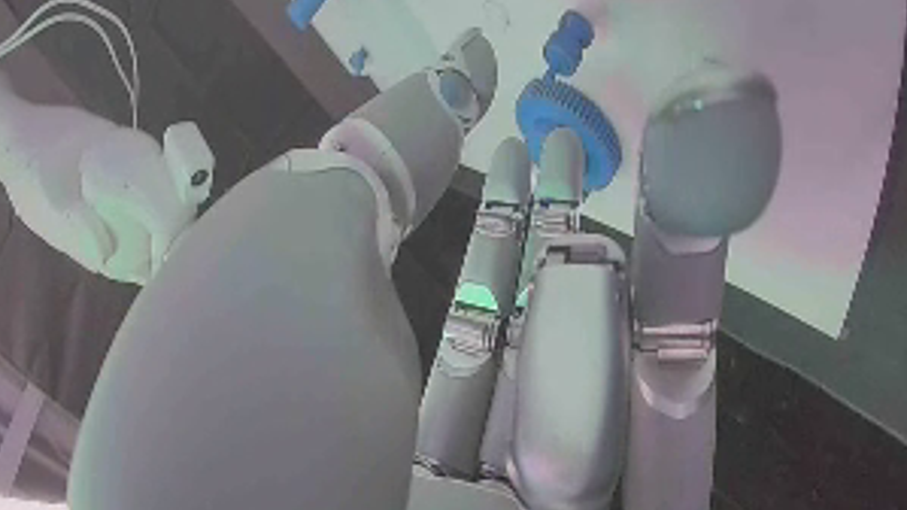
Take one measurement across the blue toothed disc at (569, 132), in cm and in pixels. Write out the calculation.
Real size ≈ 5.5 cm
Edge pixels: (515, 103), (620, 159)
Size in pixels = √((620 − 515)² + (159 − 103)²) = 119 px
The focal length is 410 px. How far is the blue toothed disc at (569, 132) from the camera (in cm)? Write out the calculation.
Distance from the camera = focal length × real size / size in pixels = 410 × 5.5 / 119 = 18.9 cm
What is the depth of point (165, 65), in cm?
111.3
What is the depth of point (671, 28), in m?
0.113
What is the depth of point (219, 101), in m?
1.214
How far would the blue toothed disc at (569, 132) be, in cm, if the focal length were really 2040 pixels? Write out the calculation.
Distance from the camera = focal length × real size / size in pixels = 2040 × 5.5 / 119 = 94.3 cm
